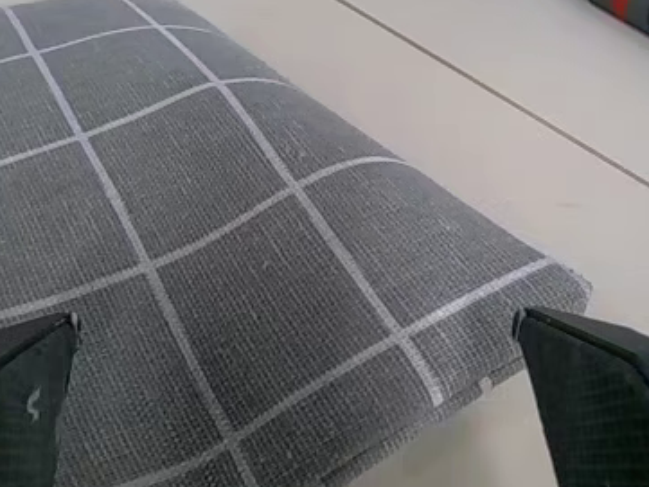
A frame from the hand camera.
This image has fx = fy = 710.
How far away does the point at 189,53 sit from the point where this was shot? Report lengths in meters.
0.191 m
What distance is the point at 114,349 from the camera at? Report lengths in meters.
0.120 m
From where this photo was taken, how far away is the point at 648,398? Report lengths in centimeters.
7.3 cm
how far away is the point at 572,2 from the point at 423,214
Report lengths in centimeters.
25.9 cm
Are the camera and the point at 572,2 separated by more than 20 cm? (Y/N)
Y
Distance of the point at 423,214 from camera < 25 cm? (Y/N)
Y
